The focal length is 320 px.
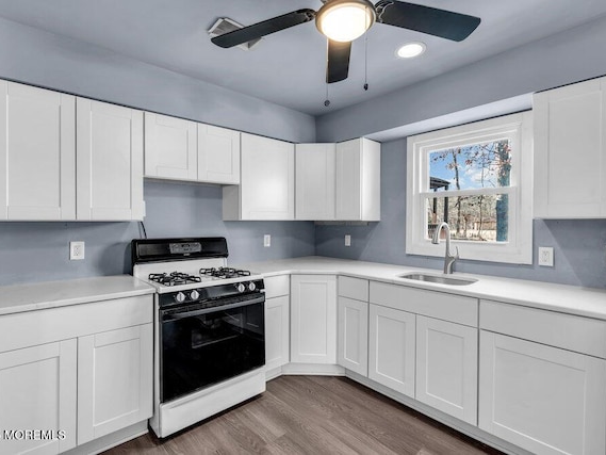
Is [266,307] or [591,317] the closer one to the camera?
[591,317]

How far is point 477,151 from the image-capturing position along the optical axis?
2.70 metres

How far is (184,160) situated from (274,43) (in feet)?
3.51

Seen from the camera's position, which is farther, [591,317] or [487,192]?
[487,192]

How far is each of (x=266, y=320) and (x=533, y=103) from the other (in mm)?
2397

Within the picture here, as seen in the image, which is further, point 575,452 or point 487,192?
point 487,192

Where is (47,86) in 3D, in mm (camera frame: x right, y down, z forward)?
(-1609, -885, 2027)

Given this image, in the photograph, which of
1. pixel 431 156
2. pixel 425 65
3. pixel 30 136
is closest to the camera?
pixel 30 136

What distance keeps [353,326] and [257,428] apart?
3.35ft

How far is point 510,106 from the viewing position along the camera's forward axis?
7.61 ft

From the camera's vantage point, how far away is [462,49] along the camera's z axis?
2.19m

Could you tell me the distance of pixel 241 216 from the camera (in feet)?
9.39

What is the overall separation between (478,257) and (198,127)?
2.46 metres

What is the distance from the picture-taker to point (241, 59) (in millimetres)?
2373

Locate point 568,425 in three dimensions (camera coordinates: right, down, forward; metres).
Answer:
(1.32, 0.99, 1.62)

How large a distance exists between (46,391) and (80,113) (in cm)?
161

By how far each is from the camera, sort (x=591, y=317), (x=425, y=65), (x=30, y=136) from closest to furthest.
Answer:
(x=591, y=317)
(x=30, y=136)
(x=425, y=65)

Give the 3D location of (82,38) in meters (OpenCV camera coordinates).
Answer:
(-1.45, -1.24, 2.11)

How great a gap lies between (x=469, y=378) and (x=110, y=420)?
84.2 inches

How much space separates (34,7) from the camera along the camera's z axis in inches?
70.9

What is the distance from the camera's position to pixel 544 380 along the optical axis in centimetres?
169

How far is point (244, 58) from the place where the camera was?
2.36 meters

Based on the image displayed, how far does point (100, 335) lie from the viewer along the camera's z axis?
184cm
